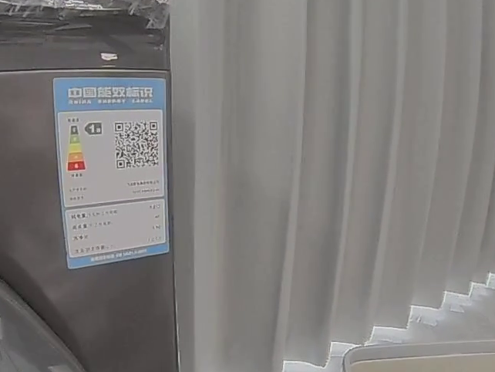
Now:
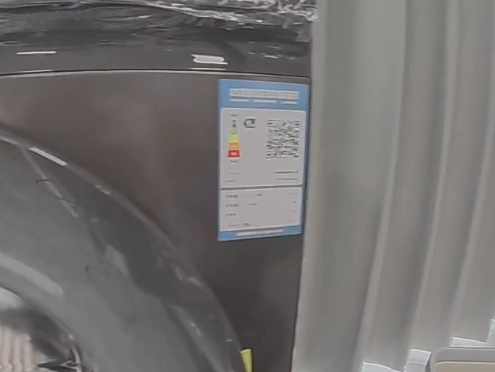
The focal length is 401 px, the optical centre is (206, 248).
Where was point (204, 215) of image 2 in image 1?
[49, 240]
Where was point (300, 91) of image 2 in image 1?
[155, 86]
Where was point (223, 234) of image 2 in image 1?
[73, 261]
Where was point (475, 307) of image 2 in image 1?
[392, 295]
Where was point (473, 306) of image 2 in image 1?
[390, 295]
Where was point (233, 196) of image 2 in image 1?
[80, 216]
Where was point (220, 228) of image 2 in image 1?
[69, 255]
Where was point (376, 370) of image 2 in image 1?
[298, 368]
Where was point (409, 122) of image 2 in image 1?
[313, 116]
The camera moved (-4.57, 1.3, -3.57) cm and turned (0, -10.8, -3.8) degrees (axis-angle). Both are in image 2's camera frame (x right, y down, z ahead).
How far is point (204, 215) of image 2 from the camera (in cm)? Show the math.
Match in image 1: (49, 240)
Lens distortion: too large to triangulate
Depth ≈ 27.3 cm
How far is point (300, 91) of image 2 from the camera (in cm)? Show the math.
Match in image 1: (155, 86)
Lens distortion: too large to triangulate
Depth ≈ 26.5 cm
